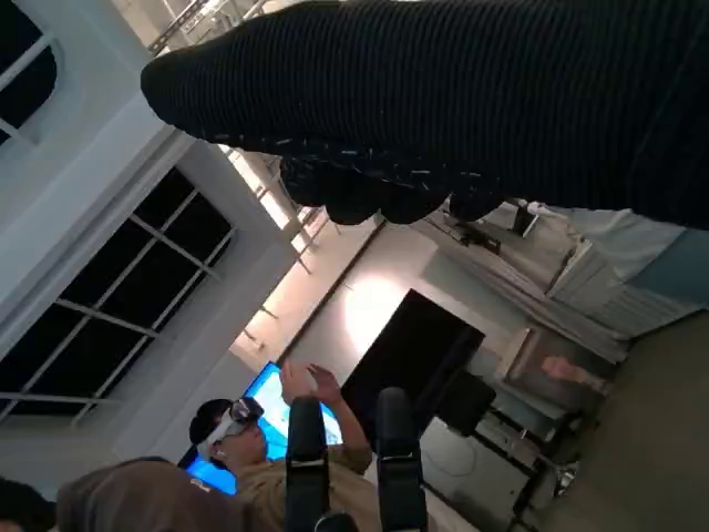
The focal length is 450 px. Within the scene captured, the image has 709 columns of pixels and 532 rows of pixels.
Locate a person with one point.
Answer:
[242,447]

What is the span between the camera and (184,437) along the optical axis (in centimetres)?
342.7

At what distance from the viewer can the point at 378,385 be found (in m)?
4.023

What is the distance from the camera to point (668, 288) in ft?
3.272
